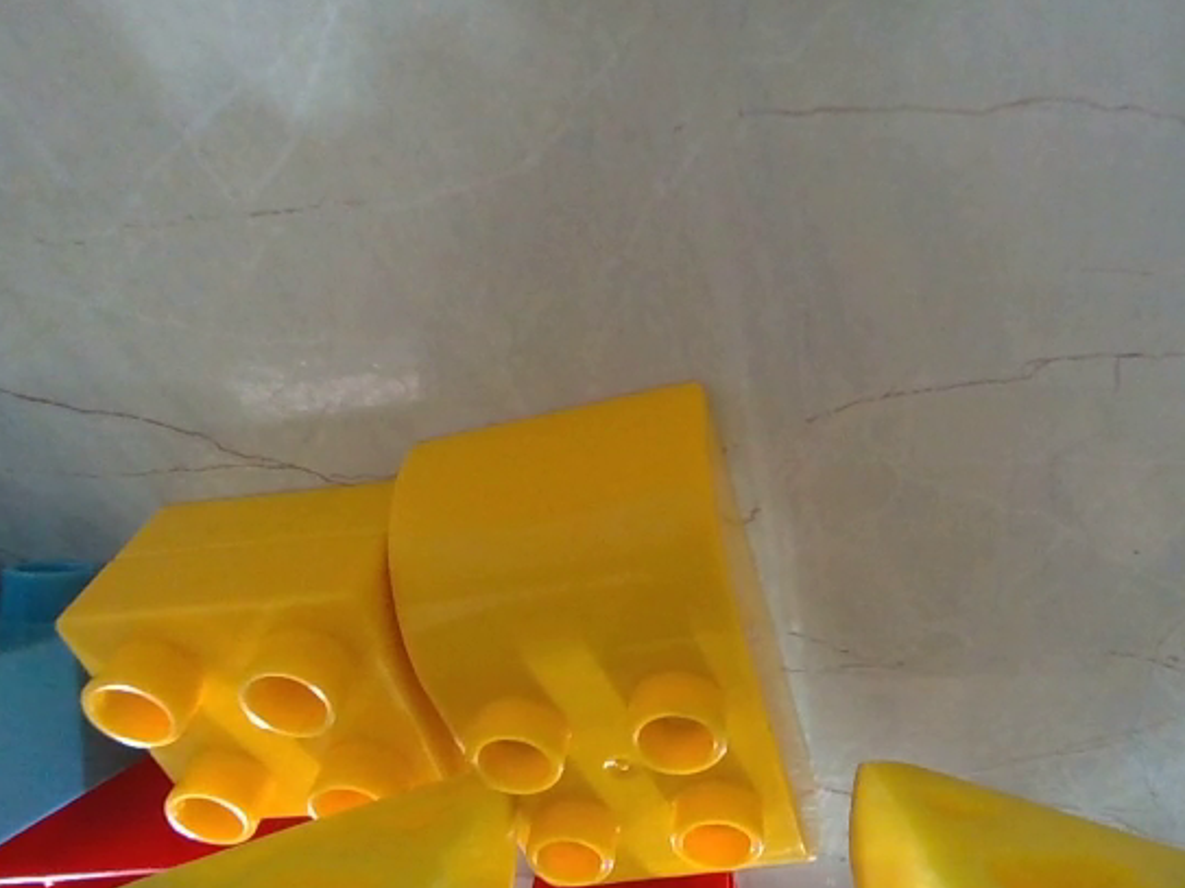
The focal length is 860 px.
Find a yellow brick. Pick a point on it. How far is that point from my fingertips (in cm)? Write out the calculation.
Where the fingertips would meet: pixel (677, 810), depth ≈ 9.3 cm
Yellow brick: pixel (590, 638), depth ≈ 7.7 cm
Ahead = object depth - fingertip depth = 7.7 - 9.3 = -1.6 cm
Right of the fingertips ≈ -0.8 cm
Down from the fingertips ≈ -2.2 cm
Total distance = √(ahead² + right² + down²) = √((-1.6)² + (-0.8)² + (-2.2)²) = 2.8 cm
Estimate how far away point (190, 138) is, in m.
0.07
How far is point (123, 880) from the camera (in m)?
0.10
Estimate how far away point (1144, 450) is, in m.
0.09
